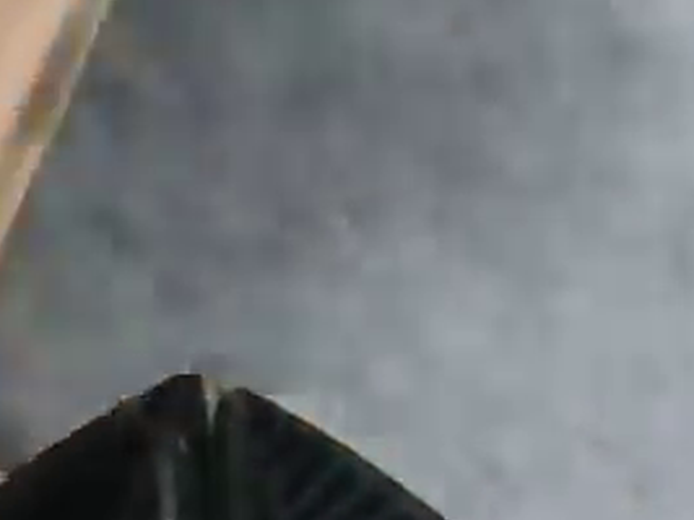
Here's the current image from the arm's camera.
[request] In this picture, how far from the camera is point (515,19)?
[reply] 6.0 in.
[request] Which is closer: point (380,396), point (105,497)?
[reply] Point (105,497).
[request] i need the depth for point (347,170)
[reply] 5.9 in.
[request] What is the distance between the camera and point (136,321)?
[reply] 5.8 in.
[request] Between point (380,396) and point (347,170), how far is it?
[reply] 1.2 in.
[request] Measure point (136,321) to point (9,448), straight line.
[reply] 0.9 in.
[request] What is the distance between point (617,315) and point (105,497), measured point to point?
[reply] 3.2 in.
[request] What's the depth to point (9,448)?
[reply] 5.8 in.
